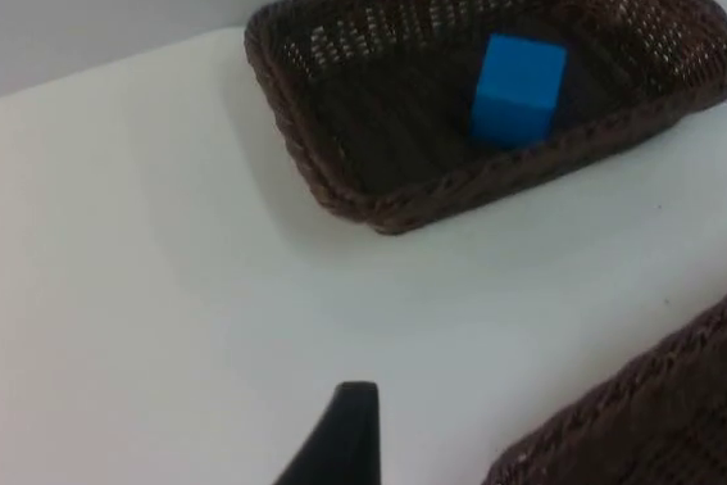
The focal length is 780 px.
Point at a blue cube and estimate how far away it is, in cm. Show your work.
Location: (521, 73)
Edges: (479, 84), (556, 102)
Size in the image = √((556 - 479)² + (102 - 84)²) = 79 px
Real size ≈ 4.8 cm
Depth = focal length × real size / size in the image = 780 × 4.8 / 79 = 47.4 cm
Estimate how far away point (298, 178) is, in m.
0.534
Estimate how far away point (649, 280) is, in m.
0.484
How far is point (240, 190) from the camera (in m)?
0.529
